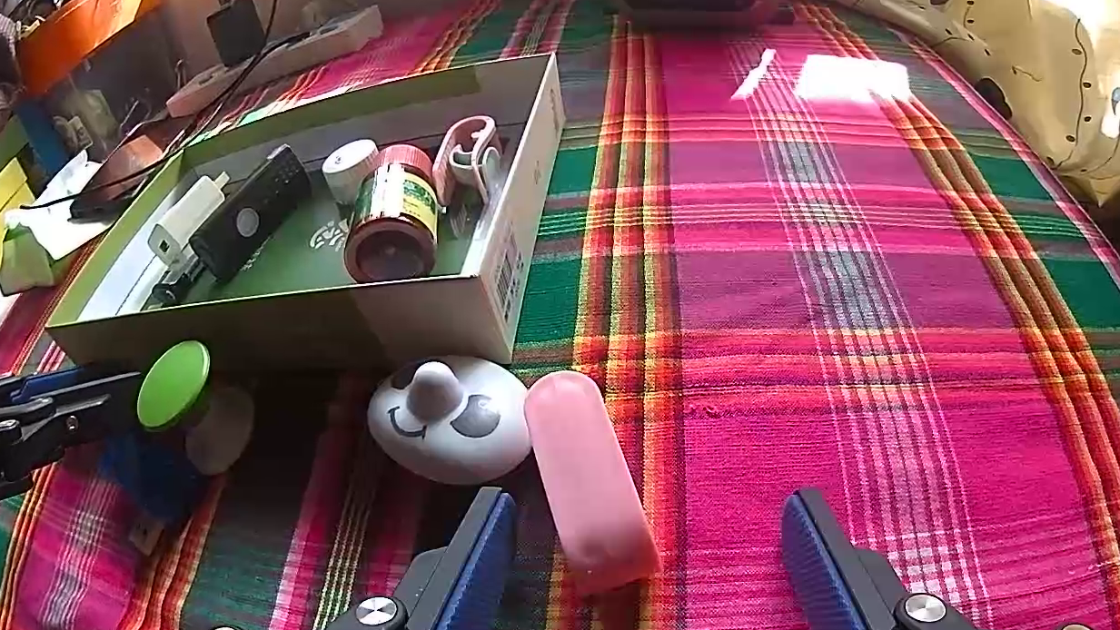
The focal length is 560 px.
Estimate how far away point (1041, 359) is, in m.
0.14
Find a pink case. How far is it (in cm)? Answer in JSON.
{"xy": [609, 551], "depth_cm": 10.5}
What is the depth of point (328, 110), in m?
0.23
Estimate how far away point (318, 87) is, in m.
0.34
